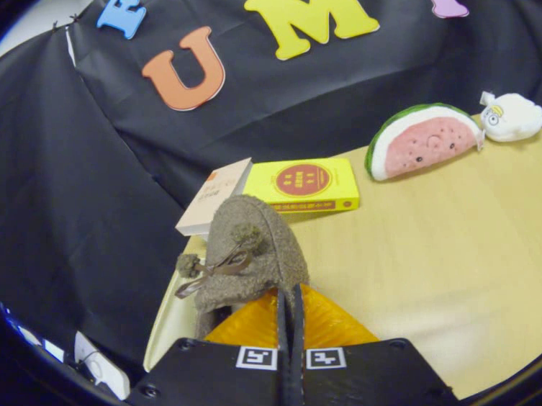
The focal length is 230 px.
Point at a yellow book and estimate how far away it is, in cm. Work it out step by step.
Position in the image: (301, 186)
Opposite edges: (244, 188), (356, 183)
Size in the image = √((356 - 244)² + (188 - 183)²) = 112 px
True size ≈ 26.8 cm
Depth = focal length × true size / size in the image = 230 × 26.8 / 112 = 55.0 cm
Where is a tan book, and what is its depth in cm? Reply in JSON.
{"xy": [224, 184], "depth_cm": 64.5}
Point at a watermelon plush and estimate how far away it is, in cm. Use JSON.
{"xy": [429, 132], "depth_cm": 44.4}
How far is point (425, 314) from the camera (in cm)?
25.2
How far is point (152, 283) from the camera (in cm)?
80.1
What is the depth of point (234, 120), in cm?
78.8
